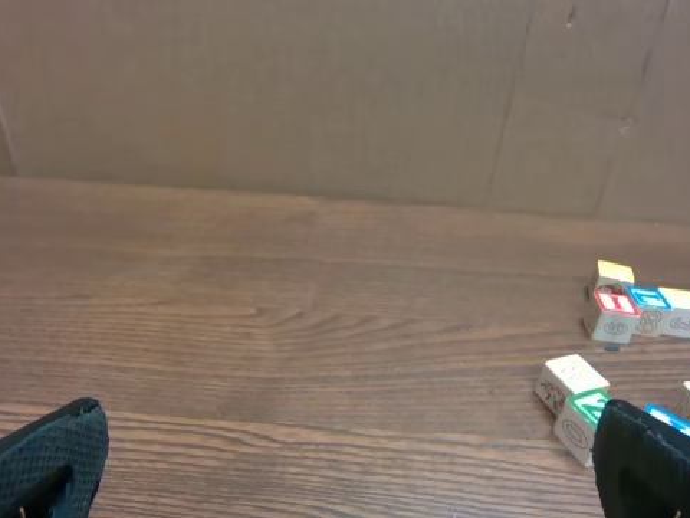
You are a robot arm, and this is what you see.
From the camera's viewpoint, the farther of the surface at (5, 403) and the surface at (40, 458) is the surface at (5, 403).
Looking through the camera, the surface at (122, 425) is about 11.4 in away.
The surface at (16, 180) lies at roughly 24.1 in from the camera.
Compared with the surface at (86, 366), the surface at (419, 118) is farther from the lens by 9.2 in.
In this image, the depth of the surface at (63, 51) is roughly 21.7 in.
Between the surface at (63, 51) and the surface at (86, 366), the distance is 16.5 in.
